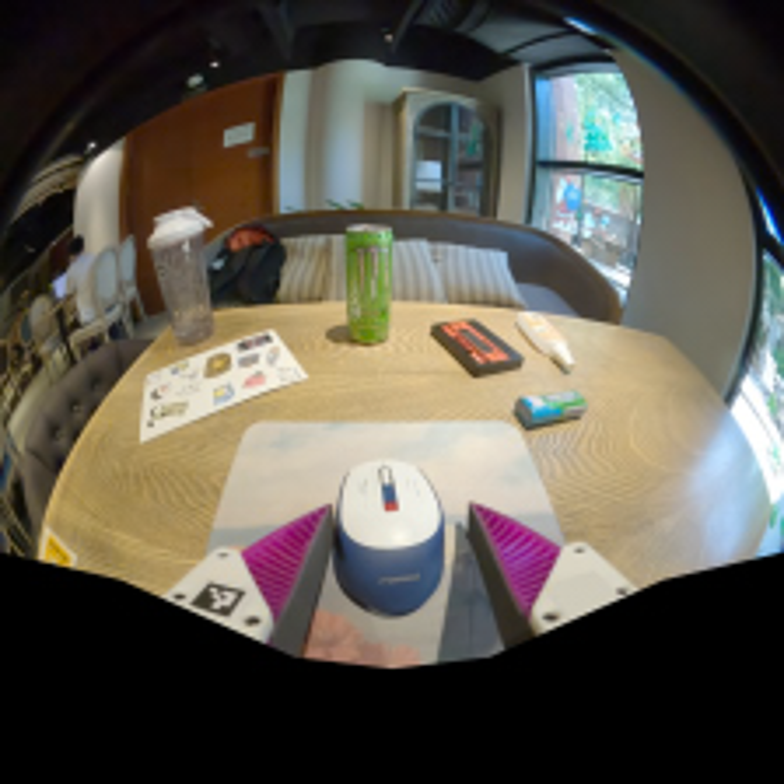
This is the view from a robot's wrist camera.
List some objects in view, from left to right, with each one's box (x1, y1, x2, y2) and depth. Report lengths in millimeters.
white sticker sheet: [140, 329, 308, 441], 339 mm
clear plastic tumbler: [147, 206, 214, 346], 306 mm
mouse pad: [206, 420, 564, 668], 236 mm
black backpack: [210, 231, 287, 304], 1052 mm
striped cushion: [276, 234, 329, 304], 1158 mm
striped cushion: [326, 234, 448, 301], 1103 mm
white and blue computer mouse: [332, 458, 444, 616], 166 mm
green beverage can: [346, 224, 392, 343], 335 mm
glass door cabinet: [396, 91, 497, 217], 1985 mm
striped cushion: [430, 242, 525, 308], 1137 mm
black and red box: [430, 318, 522, 378], 395 mm
white plastic bottle: [518, 312, 574, 371], 441 mm

